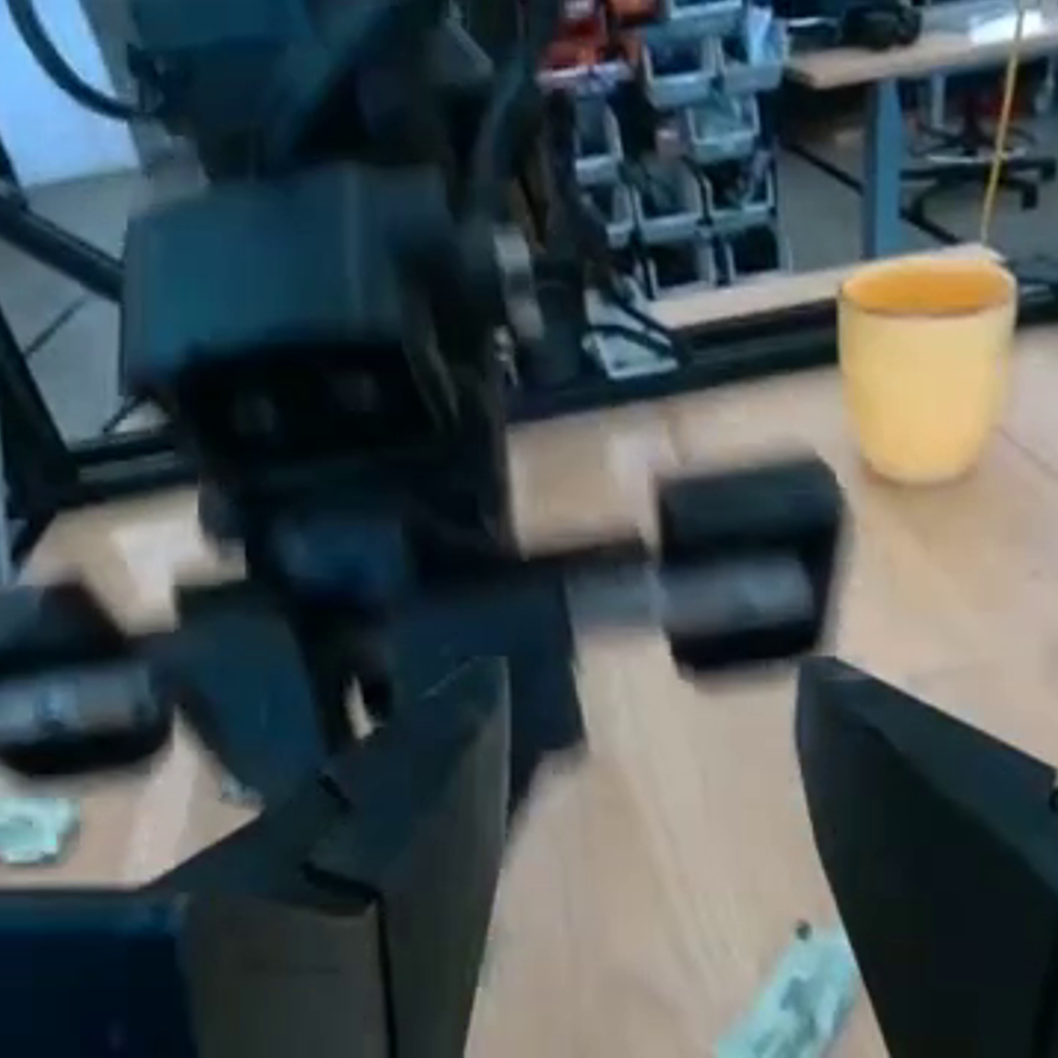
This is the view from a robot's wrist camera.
Edge to edge, the cup spans 81 mm.
The longest visible dimension of the cup is 122 mm.
